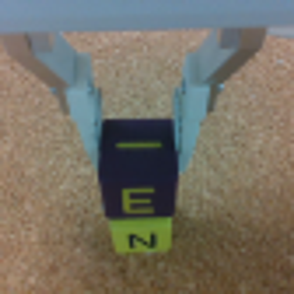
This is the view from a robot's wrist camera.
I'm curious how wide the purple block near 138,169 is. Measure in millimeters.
35 mm
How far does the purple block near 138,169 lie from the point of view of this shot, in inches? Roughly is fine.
7 in
